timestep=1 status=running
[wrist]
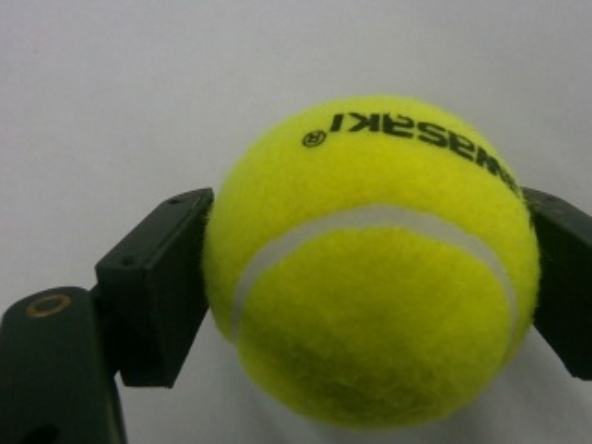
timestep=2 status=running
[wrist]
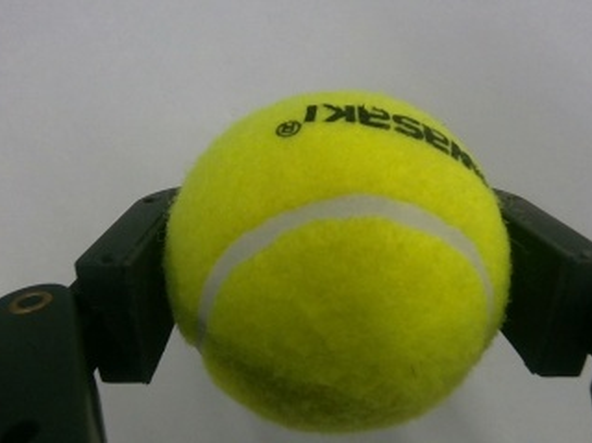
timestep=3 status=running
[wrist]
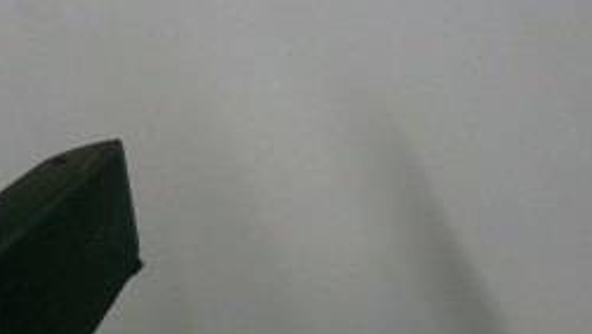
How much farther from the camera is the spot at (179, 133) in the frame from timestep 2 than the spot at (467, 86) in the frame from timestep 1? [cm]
5.9 centimetres
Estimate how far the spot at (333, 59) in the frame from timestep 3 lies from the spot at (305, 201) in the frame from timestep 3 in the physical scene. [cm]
5.5 centimetres
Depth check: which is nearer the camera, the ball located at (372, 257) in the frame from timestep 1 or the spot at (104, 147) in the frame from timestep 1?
the ball located at (372, 257) in the frame from timestep 1
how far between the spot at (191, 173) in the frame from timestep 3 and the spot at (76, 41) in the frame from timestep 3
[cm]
7.4 centimetres
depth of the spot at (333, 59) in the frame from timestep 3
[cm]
19.4 centimetres
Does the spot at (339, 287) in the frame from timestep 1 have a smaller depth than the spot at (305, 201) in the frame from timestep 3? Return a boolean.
true
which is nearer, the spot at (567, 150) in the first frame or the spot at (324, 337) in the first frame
the spot at (324, 337) in the first frame
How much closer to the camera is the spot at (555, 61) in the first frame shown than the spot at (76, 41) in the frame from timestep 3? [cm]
9.2 centimetres
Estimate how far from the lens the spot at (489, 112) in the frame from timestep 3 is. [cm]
18.0 centimetres
